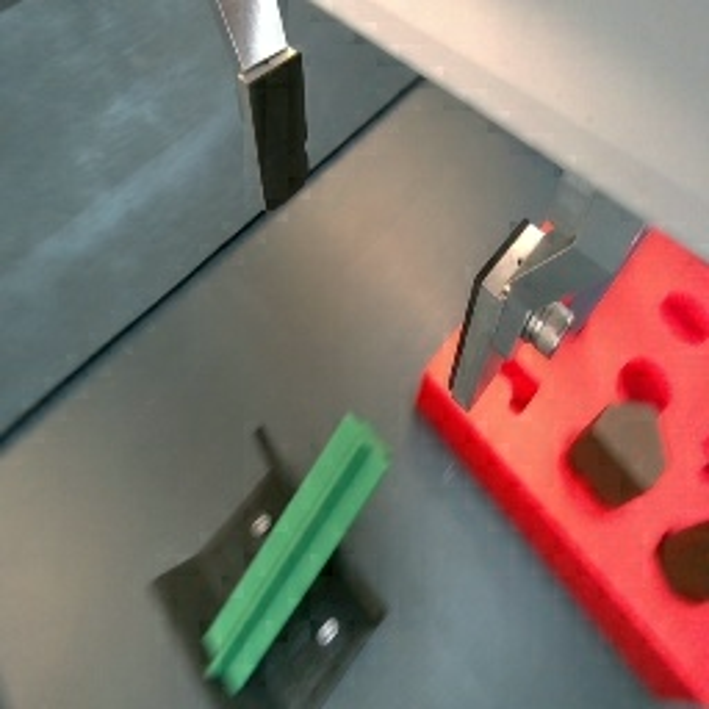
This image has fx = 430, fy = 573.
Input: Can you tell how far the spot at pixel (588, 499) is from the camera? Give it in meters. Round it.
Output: Approx. 0.30 m.
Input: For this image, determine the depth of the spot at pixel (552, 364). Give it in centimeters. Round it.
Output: Approx. 33 cm.
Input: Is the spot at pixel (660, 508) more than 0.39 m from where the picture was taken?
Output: No.
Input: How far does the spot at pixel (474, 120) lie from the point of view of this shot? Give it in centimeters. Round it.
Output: Approx. 50 cm.
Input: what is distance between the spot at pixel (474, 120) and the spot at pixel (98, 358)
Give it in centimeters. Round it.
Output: Approx. 44 cm.
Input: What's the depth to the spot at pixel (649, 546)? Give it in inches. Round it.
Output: Approx. 11 in.
